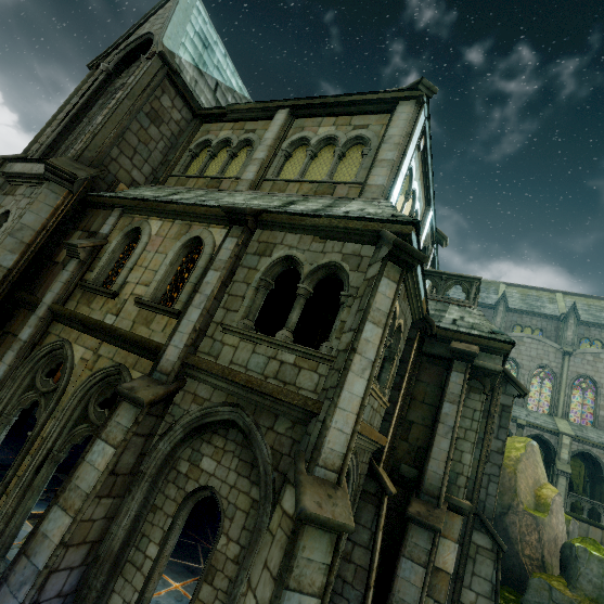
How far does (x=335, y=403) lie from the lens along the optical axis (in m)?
5.25

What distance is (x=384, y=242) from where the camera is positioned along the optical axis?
624 centimetres

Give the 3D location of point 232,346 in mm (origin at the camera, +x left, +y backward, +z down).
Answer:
(1344, -6800, 858)

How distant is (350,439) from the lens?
5257mm

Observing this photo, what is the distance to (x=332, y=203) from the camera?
842 cm

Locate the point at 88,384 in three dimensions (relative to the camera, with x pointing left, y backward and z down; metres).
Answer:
(4.66, -7.70, 1.79)

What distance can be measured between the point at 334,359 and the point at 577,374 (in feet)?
116

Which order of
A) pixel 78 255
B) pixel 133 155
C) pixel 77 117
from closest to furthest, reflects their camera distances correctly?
pixel 78 255 < pixel 133 155 < pixel 77 117

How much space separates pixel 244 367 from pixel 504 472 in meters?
11.9

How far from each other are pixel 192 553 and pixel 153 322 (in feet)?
24.3

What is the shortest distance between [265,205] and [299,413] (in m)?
5.13

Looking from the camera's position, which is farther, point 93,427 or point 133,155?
point 133,155

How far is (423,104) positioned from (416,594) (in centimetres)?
1210

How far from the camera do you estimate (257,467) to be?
231 inches

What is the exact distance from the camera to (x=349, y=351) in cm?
552

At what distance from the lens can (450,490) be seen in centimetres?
872

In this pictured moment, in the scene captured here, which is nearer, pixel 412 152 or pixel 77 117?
pixel 412 152

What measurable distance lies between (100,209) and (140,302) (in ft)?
15.4

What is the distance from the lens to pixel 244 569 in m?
5.10

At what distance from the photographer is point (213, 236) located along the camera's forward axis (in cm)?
840

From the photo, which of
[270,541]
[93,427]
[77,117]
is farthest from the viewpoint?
[77,117]

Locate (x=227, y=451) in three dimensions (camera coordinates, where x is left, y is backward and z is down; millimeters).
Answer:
(1317, -6215, 2641)

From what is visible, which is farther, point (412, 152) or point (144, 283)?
point (412, 152)
